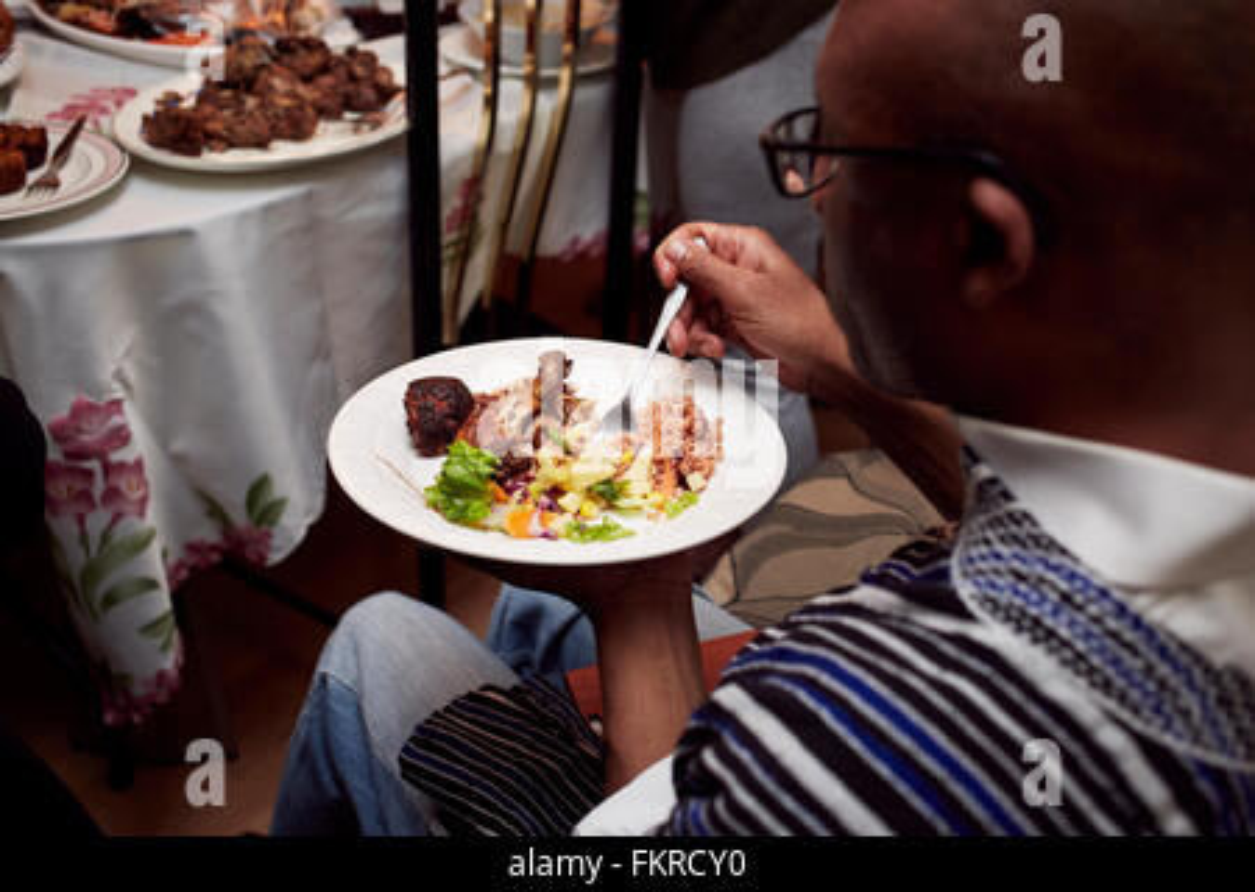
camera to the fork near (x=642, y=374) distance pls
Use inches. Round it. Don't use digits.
Forty-one inches.

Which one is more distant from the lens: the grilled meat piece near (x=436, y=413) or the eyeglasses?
The grilled meat piece.

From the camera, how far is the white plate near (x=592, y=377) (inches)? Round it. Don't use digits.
Forty-one inches.

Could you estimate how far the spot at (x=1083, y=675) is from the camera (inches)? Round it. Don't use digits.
Twenty-eight inches.

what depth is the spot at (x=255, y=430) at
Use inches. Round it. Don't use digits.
Forty-seven inches.

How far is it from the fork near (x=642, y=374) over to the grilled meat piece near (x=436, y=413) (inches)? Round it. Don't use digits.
Five inches.

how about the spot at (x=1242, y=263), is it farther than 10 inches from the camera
Yes.

